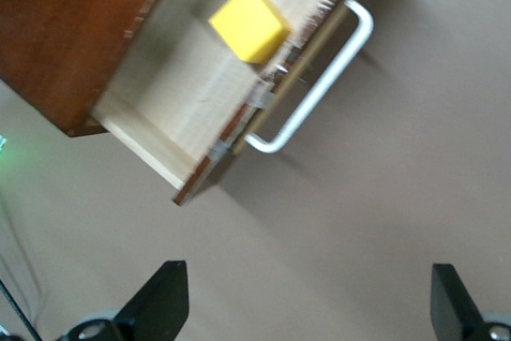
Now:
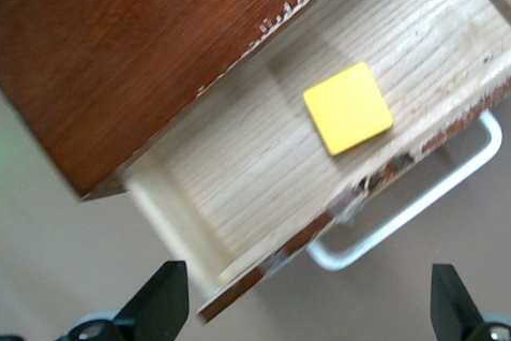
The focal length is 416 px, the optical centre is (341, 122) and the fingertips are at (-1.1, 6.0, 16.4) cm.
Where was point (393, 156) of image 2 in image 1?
[286, 50]
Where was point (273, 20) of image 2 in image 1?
out of view
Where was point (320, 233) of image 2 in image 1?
[243, 118]
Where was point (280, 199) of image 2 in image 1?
[224, 113]
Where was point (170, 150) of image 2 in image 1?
[136, 98]
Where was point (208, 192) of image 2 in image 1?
[172, 123]
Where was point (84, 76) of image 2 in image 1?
[46, 45]
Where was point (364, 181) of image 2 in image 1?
[271, 75]
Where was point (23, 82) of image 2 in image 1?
[5, 61]
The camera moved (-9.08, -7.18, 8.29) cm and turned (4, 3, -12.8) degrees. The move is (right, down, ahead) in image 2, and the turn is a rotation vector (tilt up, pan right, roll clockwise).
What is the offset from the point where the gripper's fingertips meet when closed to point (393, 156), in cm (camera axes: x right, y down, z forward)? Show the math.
Match in image 1: (286, 50)
Lens distortion: small
Corrected for the turn = (286, 50) rotated by (-4, -3, 12.8) degrees = (279, 66)
Parallax in x = 279 - 393 = -114 px
Pixels from centre = 279 - 341 = -62 px
Depth = (focal length * move right - pixels from centre * move ahead) / parallax = (416 * (-9.08) - (-62) * 8.29) / (-114) = (-3777.28 - (-513.98)) / (-114) = -3263.3 / (-114) = 28.6 cm
Right of the camera = (x - centre x) * depth / focal length = (393 - 341) * 28.6 / 416 = 3.6 cm
Down from the camera = (y - centre y) * depth / focal length = (156 - 122) * 28.6 / 416 = 2.3 cm
From the fingertips = (right, down, depth) - fingertips = (3.6, 2.3, 28.6) - (-1.1, 6.0, 16.4) = (4.7, -3.7, 12.2) cm
Between the fingers? no
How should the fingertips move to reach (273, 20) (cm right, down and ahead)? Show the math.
Match in image 1: out of view, so can't triangulate
Depth by eye ≈ 25.7 cm
Right of the camera = (x - centre x) * depth / focal length = (273 - 341) * 25.7 / 416 = -4.2 cm
Down from the camera = (y - centre y) * depth / focal length = (20 - 122) * 25.7 / 416 = -6.3 cm
From the fingertips = (right, down, depth) - fingertips = (-4.2, -6.3, 25.7) - (-1.1, 6.0, 16.4) = (-3.1, -12.3, 9.3) cm
Between the fingers? no
